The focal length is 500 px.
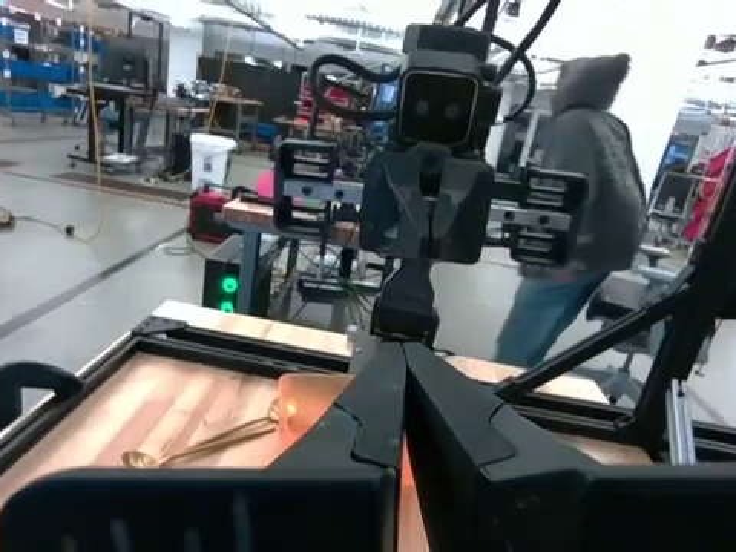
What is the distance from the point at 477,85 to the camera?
293 mm

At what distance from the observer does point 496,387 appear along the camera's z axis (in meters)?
0.70

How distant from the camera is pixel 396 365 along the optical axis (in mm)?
91

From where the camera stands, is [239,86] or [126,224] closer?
[126,224]

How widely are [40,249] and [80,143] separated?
2.92 metres

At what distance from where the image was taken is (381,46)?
493.9 centimetres

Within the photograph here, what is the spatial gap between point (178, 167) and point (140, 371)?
208.33 inches

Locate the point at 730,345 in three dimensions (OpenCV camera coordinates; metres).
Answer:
(2.649, 0.511, 3.638)

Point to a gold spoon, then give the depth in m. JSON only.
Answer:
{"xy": [198, 450], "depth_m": 0.541}

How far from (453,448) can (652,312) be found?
0.67 metres

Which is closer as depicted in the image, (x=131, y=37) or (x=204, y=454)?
(x=204, y=454)

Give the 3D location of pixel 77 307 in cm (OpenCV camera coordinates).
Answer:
(-158.6, 17.2, 266.0)

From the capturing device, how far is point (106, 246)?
142.00 inches

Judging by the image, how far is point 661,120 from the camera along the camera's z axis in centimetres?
458.0

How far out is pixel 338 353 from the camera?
0.78 meters

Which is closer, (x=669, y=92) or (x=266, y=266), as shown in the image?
(x=266, y=266)

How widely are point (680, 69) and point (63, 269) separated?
5.27m

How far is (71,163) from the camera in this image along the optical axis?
17.971 ft
